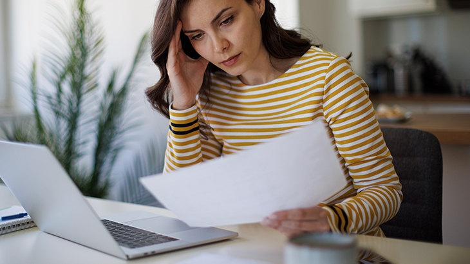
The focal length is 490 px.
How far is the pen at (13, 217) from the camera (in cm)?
101.5
